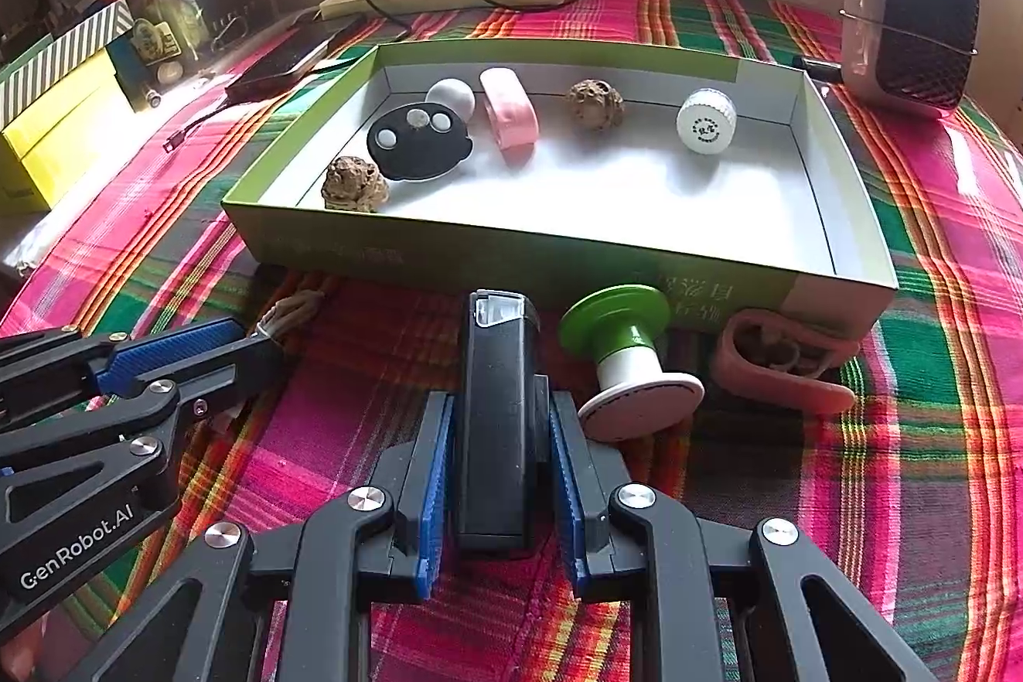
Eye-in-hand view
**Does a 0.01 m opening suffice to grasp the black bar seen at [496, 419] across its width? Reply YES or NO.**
NO

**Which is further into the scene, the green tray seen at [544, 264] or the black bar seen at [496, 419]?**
green tray

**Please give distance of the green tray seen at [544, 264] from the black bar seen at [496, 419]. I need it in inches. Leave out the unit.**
2.1

